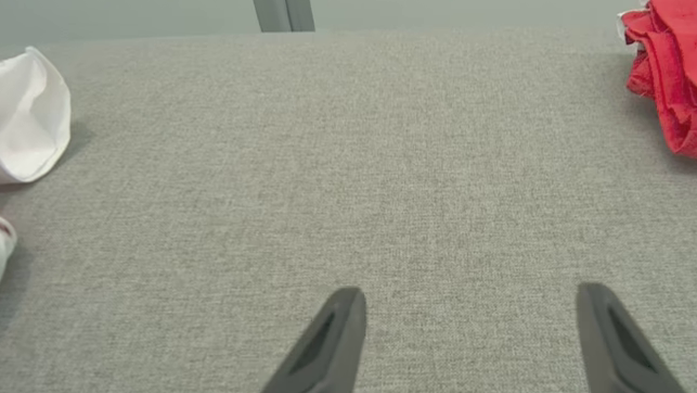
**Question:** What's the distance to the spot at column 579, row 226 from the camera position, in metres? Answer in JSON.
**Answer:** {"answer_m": 0.203}

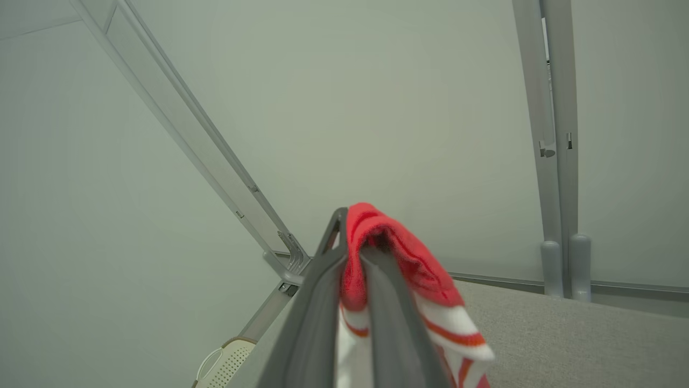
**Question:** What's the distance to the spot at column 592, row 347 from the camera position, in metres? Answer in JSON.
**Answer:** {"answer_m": 0.313}

